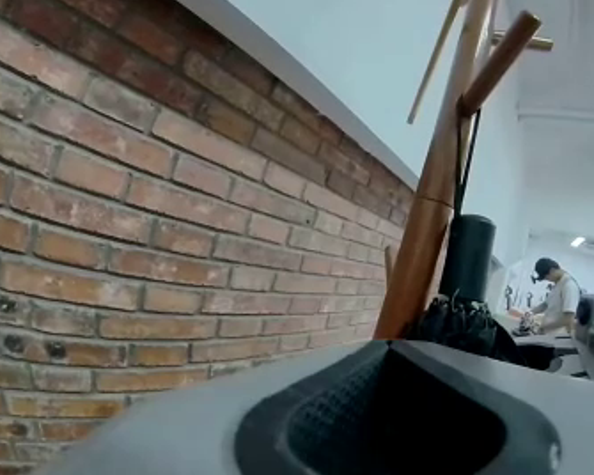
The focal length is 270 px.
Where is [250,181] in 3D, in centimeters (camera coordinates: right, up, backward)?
(-9.8, 11.5, -56.9)

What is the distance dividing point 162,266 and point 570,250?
17.182 ft

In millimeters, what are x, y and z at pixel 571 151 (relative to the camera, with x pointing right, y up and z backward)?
(3314, 1046, -2033)

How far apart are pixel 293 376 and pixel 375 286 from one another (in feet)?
3.152

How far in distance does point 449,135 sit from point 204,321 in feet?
1.882

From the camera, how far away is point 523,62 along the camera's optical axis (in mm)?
1492

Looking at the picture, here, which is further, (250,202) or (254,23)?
(250,202)

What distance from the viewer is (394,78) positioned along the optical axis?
1.825 feet

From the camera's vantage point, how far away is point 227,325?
617 millimetres

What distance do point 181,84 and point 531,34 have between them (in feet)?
1.643

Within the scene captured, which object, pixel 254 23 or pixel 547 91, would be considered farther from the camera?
pixel 547 91

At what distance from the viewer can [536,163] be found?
2.498 meters

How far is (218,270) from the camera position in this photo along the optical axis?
1.888 ft

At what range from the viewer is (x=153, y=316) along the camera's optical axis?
507mm

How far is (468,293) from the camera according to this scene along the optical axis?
143 millimetres

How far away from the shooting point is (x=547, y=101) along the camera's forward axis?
1.712 m

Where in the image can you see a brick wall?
(85,186)

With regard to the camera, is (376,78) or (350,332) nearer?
(376,78)
